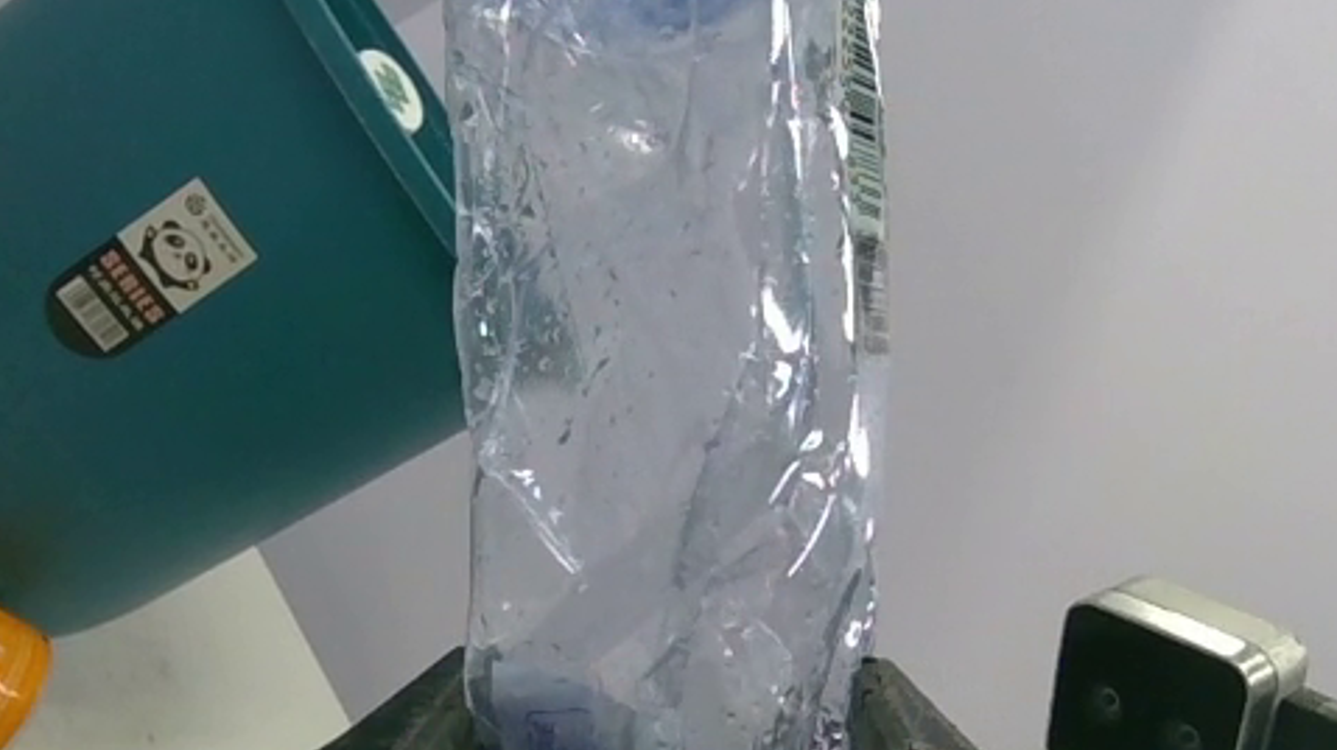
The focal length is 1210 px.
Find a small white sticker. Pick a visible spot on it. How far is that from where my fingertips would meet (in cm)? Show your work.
Where the fingertips would meet: pixel (676, 676), depth ≈ 14.9 cm
Small white sticker: pixel (390, 76), depth ≈ 39.2 cm
Forward = object depth − fingertip depth = 39.2 − 14.9 = 24.3 cm
Right of the fingertips ≈ -10.2 cm
Down from the fingertips ≈ -16.7 cm
Distance = √(forward² + right² + down²) = √(24.3² + (-10.2)² + (-16.7)²) = 31.2 cm
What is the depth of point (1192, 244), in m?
0.822
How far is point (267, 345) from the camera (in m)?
0.404
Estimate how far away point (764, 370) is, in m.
0.125
